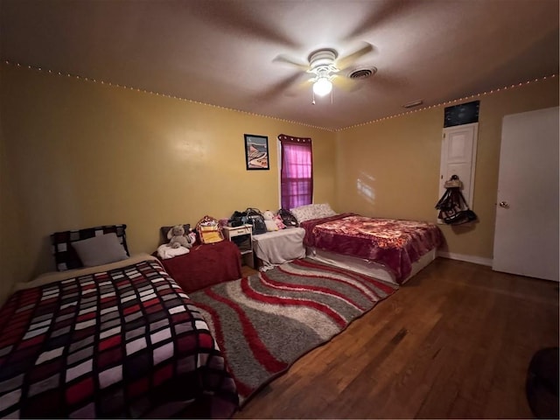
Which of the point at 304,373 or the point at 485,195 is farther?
the point at 485,195

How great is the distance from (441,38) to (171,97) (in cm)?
271

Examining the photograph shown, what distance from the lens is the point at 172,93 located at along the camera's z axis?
2596 millimetres

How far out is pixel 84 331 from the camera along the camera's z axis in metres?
1.14

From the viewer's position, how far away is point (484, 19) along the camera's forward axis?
1504mm

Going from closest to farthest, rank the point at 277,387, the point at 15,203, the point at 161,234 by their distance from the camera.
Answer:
the point at 277,387 < the point at 15,203 < the point at 161,234

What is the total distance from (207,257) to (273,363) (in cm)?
140

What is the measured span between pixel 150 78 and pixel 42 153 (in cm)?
120

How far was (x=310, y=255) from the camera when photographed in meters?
3.50

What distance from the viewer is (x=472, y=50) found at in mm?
1853

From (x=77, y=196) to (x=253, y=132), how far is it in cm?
227

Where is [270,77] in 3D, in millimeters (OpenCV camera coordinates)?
(-91, -1320, 2238)

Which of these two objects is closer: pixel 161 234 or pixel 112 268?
pixel 112 268

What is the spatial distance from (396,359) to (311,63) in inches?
91.8

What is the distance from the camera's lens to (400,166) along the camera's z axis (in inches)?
145

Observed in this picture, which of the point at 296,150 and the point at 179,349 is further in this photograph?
the point at 296,150

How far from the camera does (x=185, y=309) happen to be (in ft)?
4.33

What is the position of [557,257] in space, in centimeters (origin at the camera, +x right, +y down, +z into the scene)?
(88, 15, 71)

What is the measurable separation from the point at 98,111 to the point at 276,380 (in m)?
2.89

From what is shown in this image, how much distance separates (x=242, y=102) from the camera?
2.93m

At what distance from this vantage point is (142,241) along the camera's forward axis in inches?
102

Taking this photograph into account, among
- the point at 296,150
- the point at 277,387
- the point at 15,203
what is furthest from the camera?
the point at 296,150

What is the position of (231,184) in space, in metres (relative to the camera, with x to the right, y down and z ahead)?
(-0.71, -0.38, 3.29)
